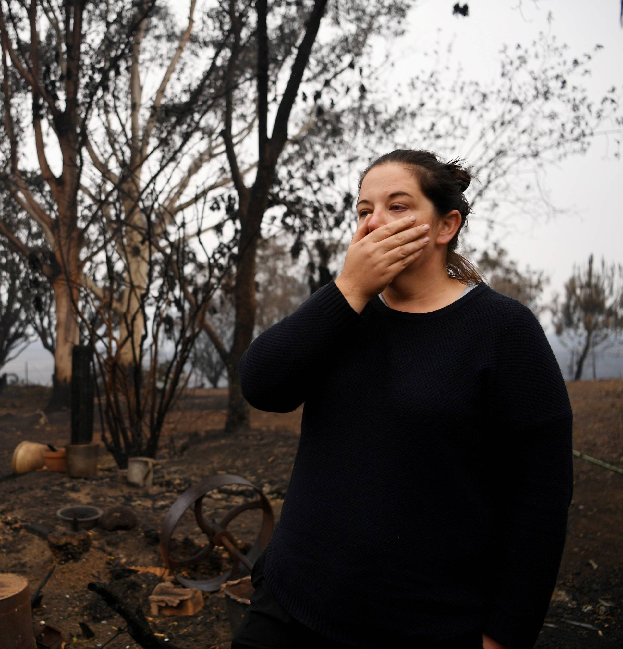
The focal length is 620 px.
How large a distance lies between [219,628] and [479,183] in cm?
261

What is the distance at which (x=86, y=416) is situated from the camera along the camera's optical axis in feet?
21.1

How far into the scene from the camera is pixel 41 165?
1227 cm

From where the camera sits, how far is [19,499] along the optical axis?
504 centimetres

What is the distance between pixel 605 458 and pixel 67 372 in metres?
10.7

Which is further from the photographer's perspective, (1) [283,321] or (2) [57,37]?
(2) [57,37]

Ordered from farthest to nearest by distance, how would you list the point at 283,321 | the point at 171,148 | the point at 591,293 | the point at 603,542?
1. the point at 591,293
2. the point at 171,148
3. the point at 603,542
4. the point at 283,321

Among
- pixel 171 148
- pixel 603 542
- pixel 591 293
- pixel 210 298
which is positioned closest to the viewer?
pixel 603 542

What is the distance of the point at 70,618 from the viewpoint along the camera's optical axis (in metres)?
3.21

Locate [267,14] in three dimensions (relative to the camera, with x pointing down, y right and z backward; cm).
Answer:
(-378, -54, -761)

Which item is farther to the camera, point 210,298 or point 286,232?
point 286,232

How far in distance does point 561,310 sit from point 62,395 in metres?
22.5

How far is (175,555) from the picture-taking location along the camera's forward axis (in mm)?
4016

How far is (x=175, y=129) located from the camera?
887cm

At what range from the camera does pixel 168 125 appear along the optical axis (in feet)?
33.2

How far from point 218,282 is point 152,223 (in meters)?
1.43

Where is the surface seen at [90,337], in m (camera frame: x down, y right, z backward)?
(0.14, -2.31, -6.50)

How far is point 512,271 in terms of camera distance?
1597 centimetres

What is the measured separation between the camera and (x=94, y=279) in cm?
1368

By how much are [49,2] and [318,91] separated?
6.00 metres

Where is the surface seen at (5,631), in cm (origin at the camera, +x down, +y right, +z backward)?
(119, -118, -242)

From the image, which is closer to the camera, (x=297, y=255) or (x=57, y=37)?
(x=297, y=255)

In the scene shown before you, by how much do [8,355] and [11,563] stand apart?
18.9 meters
